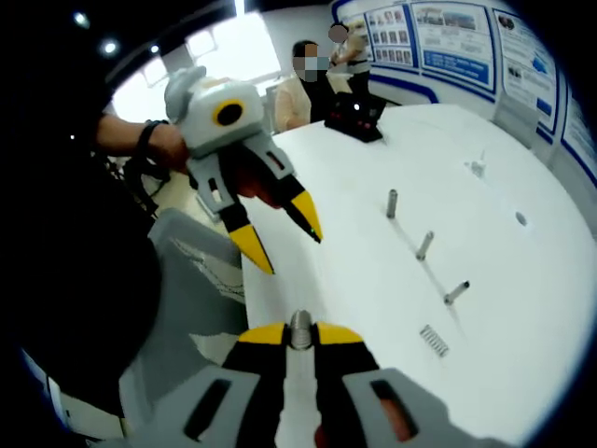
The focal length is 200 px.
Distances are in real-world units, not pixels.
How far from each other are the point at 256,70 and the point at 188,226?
13.914ft

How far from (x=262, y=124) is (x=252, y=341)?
17.8 centimetres

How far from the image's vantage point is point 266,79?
3.090 meters

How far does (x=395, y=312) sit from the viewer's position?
0.224 meters

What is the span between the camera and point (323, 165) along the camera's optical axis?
469mm

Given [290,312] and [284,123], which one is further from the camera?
[284,123]

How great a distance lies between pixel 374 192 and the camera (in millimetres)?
369

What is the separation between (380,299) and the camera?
0.242 m

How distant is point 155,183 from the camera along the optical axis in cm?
262.1

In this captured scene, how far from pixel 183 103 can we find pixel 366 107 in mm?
521

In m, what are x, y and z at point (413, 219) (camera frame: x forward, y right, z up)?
(0.306, 0.198, 0.021)

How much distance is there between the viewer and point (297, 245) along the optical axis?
0.333 m

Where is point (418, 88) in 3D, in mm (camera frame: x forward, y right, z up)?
(1816, 1630, 2003)

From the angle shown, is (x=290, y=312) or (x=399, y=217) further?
(x=399, y=217)

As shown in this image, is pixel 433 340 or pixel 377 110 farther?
pixel 377 110

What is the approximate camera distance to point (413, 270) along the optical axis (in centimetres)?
25.2

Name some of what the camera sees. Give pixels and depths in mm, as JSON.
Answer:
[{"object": "pins", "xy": [423, 245], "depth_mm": 235}, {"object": "loose spring", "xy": [432, 341], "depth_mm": 182}]

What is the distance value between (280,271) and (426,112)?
0.852m
